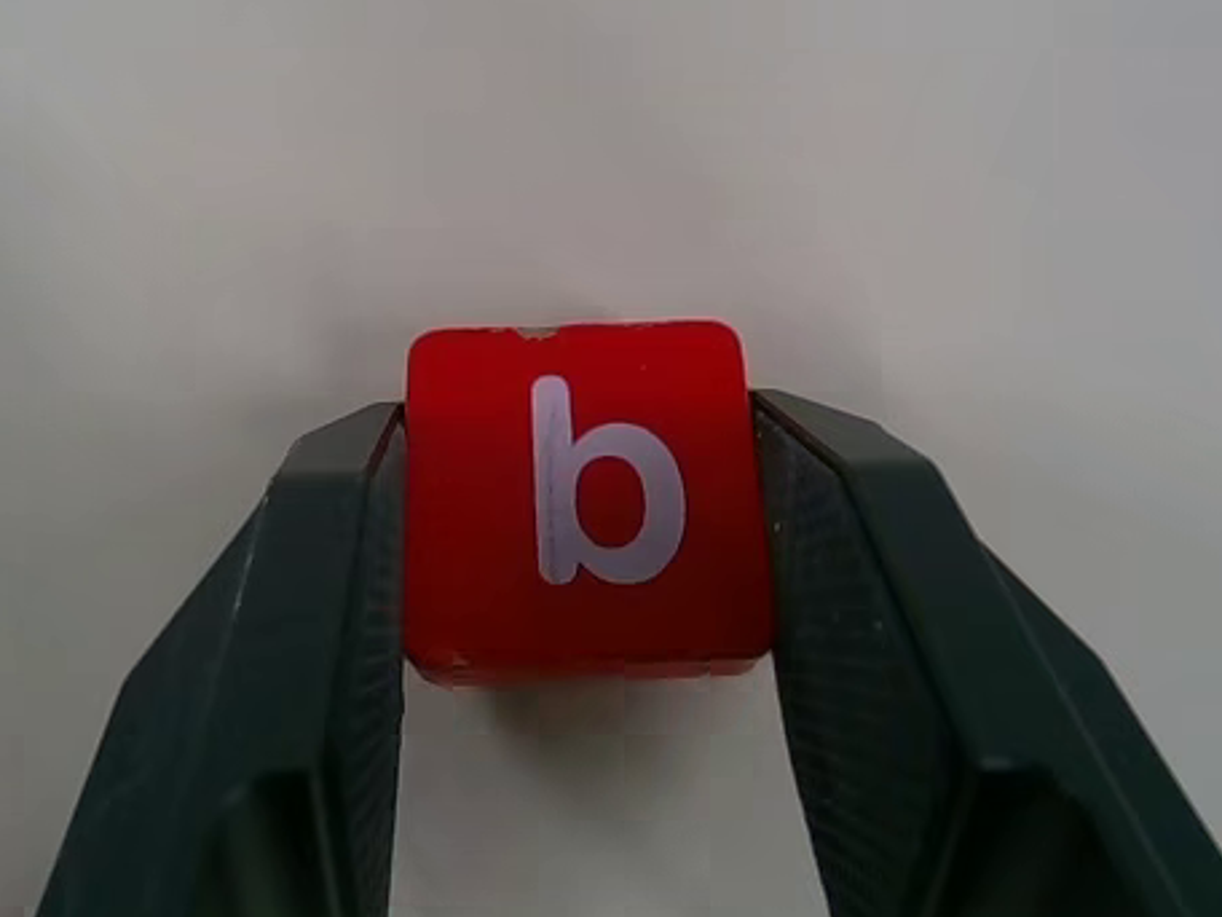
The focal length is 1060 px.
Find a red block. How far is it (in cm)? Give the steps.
Pixel: (582, 467)
Edge pixels: (577, 328), (590, 671)
Apparent size = √((590 - 577)² + (671 - 328)²) = 343 px
Actual size ≈ 3.0 cm
Distance from the camera = focal length · actual size / apparent size = 1060 · 3.0 / 343 = 9.3 cm
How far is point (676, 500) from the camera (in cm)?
9.2
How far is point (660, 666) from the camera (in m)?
0.090
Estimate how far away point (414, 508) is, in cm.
9.4
